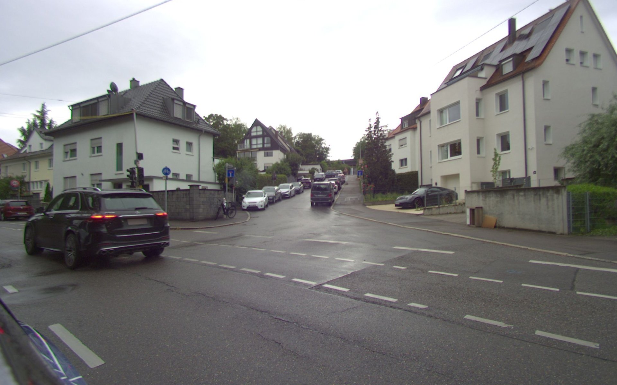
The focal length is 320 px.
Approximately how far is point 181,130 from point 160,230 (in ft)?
77.3

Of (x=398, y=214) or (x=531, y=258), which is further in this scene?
(x=398, y=214)

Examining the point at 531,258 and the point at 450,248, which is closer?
the point at 531,258

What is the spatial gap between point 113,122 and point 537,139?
31135 millimetres

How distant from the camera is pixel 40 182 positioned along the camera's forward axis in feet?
141

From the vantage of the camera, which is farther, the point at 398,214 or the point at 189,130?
the point at 189,130

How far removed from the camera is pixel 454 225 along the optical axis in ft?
46.0

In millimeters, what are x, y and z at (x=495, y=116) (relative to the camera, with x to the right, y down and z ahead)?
(14504, -5525, 24267)

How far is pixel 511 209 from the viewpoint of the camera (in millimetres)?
11972

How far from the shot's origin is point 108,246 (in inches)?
237

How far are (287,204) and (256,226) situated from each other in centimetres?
1465

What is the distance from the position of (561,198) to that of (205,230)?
44.4ft

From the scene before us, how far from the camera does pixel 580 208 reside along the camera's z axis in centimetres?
1058

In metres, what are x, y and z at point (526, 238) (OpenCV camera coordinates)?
(6.54, 1.35, 9.41)

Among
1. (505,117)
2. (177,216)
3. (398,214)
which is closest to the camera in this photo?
(177,216)

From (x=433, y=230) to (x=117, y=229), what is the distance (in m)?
10.1

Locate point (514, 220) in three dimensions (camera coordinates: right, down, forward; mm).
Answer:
(7806, 1033, 11866)

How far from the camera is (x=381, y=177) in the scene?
3418cm

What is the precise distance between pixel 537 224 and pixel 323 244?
7.56 metres

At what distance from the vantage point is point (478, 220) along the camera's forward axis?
43.2ft

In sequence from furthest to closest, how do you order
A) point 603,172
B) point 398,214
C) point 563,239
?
point 398,214 > point 603,172 > point 563,239

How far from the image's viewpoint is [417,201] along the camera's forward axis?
20.9m

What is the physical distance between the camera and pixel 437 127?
2837 cm
